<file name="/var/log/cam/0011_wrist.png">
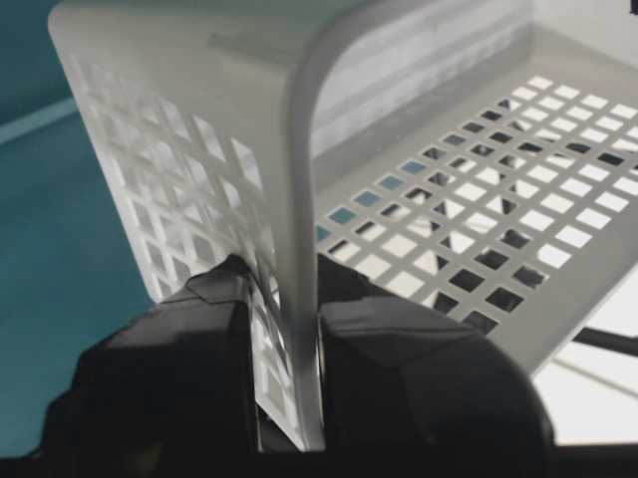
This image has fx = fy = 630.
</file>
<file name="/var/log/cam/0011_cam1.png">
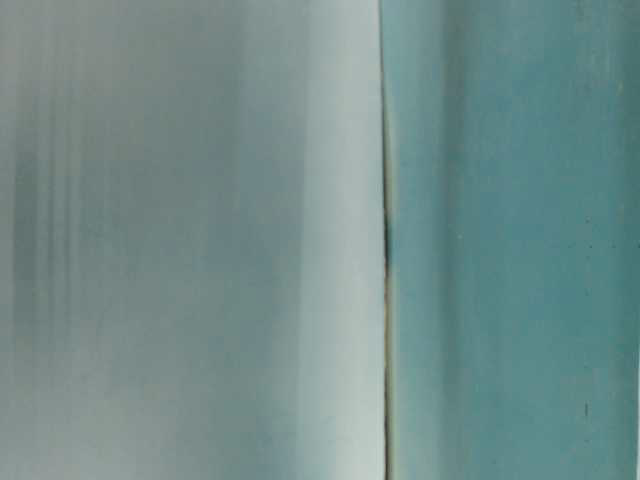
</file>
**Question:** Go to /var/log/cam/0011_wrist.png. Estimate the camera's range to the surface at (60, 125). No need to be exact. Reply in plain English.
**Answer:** Approximately 54 cm.

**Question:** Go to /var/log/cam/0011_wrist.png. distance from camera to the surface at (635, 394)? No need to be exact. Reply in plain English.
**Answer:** Roughly 134 cm from the viewpoint.

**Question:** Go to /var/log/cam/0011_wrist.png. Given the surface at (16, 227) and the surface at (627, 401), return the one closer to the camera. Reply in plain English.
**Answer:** The surface at (16, 227) is in front.

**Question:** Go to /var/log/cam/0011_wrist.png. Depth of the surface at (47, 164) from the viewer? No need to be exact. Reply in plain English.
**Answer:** 53 cm.

